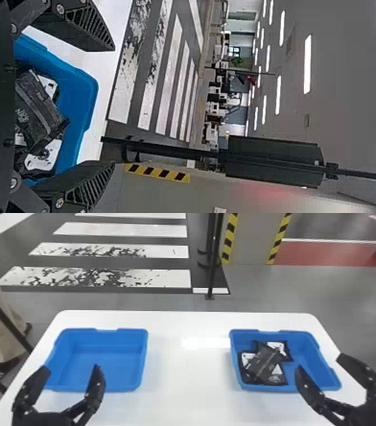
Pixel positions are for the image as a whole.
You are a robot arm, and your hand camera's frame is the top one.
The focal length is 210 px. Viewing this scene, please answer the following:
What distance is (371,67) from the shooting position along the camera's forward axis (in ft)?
7.834

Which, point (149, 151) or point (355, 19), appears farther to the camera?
point (355, 19)

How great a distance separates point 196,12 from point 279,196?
16.112ft

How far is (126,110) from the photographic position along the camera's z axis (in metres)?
2.380

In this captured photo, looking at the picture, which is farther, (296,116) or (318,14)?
(296,116)

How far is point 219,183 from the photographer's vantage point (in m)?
2.273

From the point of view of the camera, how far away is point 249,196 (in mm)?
2199

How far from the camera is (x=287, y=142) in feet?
5.487

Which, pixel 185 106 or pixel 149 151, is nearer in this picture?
pixel 149 151

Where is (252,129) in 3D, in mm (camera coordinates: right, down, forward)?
(3252, 1181, 10456)

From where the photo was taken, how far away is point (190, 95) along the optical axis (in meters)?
6.030

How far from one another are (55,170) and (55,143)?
64 millimetres

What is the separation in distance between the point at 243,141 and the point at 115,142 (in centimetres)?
106.8

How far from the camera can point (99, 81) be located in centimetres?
62.7

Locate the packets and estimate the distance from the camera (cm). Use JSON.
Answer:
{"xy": [38, 115], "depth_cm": 34.3}

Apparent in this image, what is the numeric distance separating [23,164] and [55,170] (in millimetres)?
70

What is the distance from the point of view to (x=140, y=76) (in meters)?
2.653

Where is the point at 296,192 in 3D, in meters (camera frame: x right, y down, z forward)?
(1.153, 0.919, 2.212)
